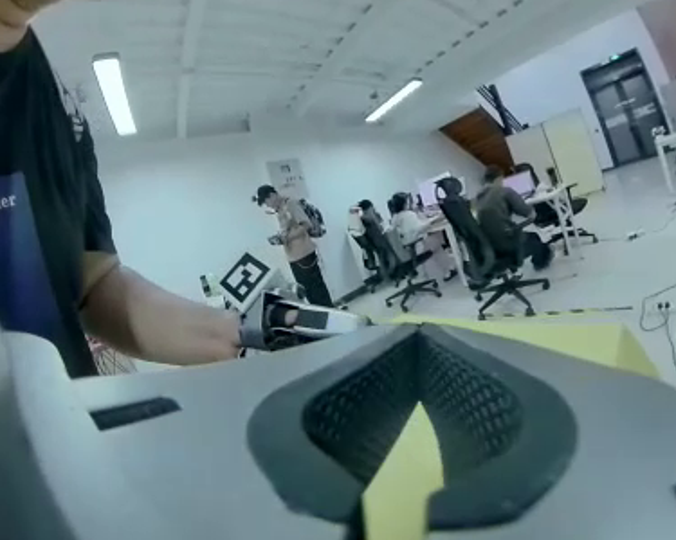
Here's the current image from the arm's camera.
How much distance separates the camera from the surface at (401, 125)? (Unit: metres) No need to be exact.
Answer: 4.5m
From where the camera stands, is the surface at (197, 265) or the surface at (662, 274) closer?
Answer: the surface at (662, 274)
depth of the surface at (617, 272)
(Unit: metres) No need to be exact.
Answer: 1.4m
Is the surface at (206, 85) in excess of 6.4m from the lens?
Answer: no
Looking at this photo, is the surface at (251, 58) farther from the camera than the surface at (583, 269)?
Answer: yes
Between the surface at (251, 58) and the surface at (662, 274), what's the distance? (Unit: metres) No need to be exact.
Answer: 4.1m
